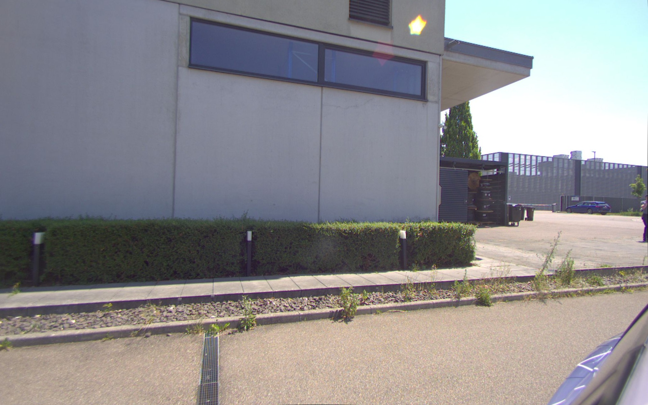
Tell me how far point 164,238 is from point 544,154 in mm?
66009

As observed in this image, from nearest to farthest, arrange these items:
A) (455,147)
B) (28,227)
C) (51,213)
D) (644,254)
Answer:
(28,227), (51,213), (644,254), (455,147)

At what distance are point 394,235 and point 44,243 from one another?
18.2ft

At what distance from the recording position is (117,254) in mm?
5016

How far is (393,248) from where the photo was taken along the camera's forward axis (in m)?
6.36

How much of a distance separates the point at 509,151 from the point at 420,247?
56464 mm

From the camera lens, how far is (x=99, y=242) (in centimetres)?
492

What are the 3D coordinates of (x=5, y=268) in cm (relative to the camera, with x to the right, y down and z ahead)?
(-439, 94, 469)

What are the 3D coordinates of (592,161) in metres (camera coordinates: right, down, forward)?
(48.76, -6.40, 59.94)

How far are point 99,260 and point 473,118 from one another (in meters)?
24.9

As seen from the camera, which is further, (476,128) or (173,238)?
(476,128)

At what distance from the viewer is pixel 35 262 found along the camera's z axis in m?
4.74

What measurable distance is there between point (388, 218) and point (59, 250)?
6061 millimetres

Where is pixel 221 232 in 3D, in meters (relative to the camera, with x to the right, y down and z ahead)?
(-1.59, 0.52, 5.42)

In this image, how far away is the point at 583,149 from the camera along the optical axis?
6594 centimetres

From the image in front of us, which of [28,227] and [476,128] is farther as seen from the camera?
[476,128]

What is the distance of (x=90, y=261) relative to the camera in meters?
4.89

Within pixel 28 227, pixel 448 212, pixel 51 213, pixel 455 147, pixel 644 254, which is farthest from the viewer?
pixel 455 147

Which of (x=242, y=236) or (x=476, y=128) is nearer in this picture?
(x=242, y=236)

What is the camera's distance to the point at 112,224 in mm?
4952

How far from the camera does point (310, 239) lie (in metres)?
5.93

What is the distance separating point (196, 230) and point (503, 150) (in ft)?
192

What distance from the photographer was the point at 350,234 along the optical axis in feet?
20.3
